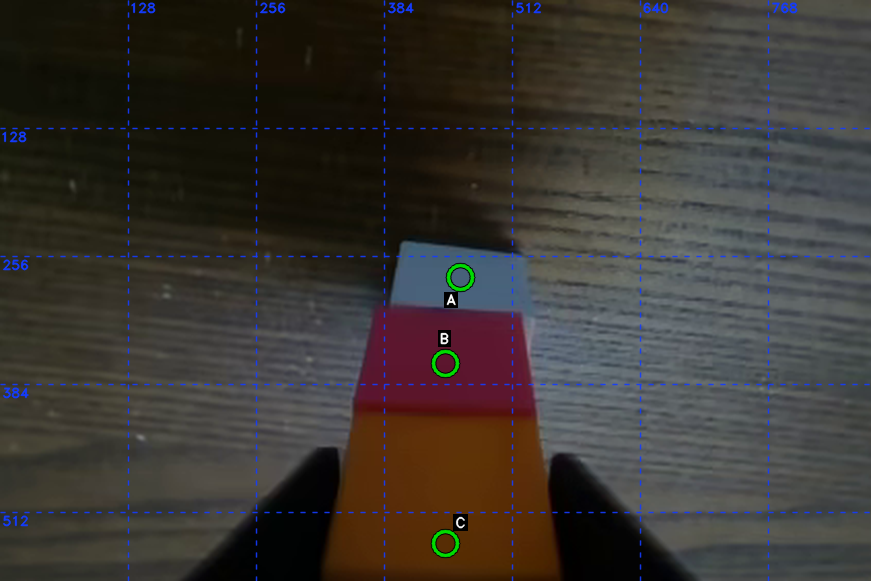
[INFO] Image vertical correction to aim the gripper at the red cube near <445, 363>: up
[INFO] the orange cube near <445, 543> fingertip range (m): 0.025
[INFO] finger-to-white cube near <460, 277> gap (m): 0.046
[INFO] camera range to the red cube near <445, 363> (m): 0.102
